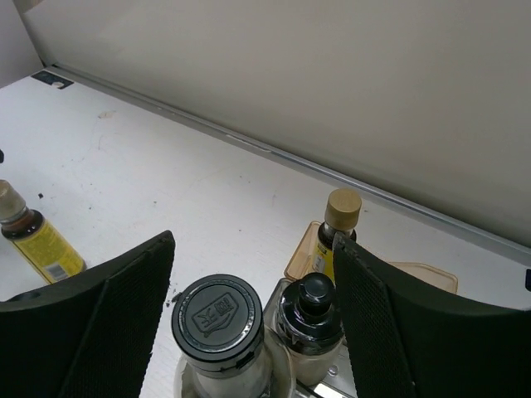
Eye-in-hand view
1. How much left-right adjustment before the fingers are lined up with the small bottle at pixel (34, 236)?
left by 0.221 m
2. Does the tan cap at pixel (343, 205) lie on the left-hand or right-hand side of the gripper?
right
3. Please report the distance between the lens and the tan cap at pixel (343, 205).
about 0.269 m
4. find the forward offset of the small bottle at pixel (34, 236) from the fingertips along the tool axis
about 0.091 m
